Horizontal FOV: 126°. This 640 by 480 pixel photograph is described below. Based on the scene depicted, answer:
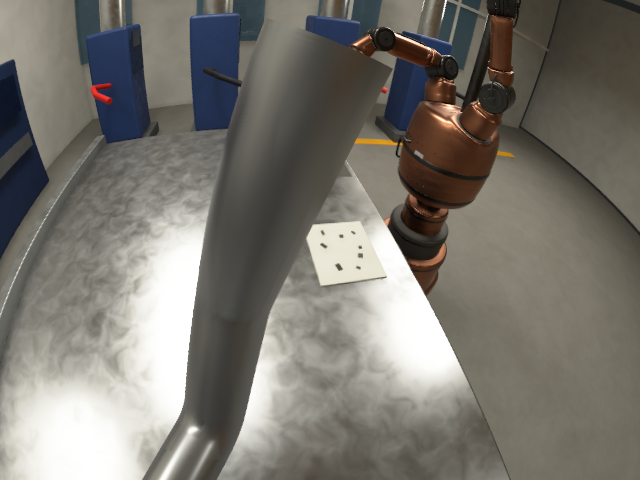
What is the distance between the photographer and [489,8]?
542mm

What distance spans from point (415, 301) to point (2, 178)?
3290mm

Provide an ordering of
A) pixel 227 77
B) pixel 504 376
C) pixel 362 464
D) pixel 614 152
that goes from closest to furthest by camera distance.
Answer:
pixel 362 464 < pixel 504 376 < pixel 227 77 < pixel 614 152

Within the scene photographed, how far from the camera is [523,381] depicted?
137.4 centimetres

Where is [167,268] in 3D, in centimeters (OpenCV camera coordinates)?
(-39.1, 7.3, 67.6)

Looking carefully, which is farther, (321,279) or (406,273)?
(406,273)

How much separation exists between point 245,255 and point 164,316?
1.757 ft

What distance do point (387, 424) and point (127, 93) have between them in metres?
3.42

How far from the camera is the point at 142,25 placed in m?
2.89

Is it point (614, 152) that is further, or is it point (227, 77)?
point (614, 152)

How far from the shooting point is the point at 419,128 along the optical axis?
992mm

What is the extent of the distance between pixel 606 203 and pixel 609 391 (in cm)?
474.6

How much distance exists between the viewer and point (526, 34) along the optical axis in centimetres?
406.4

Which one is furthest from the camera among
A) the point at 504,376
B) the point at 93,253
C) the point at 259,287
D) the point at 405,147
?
the point at 504,376

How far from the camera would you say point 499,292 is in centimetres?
190.2

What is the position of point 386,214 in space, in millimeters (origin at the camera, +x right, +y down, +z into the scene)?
(561, -215, 2408)

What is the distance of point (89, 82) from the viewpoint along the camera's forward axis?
10.334 ft

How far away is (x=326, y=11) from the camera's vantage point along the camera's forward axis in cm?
241.0

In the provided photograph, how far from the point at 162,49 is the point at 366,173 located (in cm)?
361.3

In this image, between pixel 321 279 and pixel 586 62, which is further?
pixel 586 62

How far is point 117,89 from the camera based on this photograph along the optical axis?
225.0 cm

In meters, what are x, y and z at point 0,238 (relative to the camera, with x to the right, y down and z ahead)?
(-2.830, -0.013, 1.451)

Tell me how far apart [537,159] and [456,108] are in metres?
5.13
